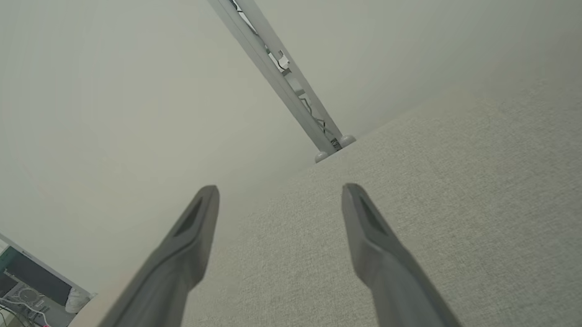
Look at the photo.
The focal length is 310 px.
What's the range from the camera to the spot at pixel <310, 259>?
The spot at pixel <310, 259> sits about 32.0 centimetres away.
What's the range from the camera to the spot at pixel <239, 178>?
The spot at pixel <239, 178> sits about 82.6 centimetres away.
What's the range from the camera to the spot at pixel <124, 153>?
The spot at pixel <124, 153> sits about 78.1 centimetres away.
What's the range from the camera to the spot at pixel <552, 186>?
The spot at pixel <552, 186> sits about 23.6 centimetres away.
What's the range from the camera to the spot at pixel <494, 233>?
The spot at pixel <494, 233> sits about 23.3 centimetres away.
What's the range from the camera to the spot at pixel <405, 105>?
The spot at pixel <405, 105> sits about 74.3 centimetres away.
